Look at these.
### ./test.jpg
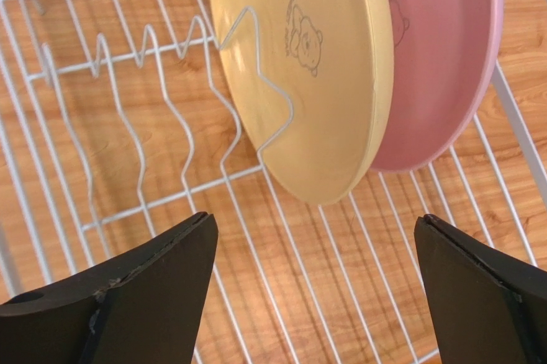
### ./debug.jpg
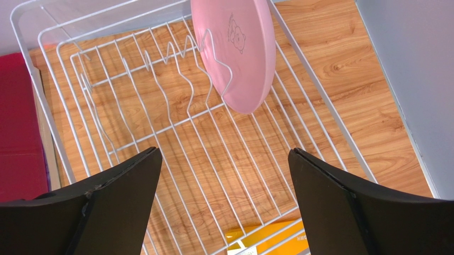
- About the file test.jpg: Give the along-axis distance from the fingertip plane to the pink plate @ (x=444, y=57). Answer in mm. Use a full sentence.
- The gripper's remaining advance to be level with the pink plate @ (x=444, y=57) is 110 millimeters.
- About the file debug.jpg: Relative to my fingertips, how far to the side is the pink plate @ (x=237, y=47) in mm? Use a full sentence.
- To be in line with the pink plate @ (x=237, y=47), the fingertips should slide 17 millimeters to the right.
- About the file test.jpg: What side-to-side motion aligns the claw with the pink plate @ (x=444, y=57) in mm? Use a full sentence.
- Relative to the jaws, the side-to-side position of the pink plate @ (x=444, y=57) is 73 millimeters to the right.
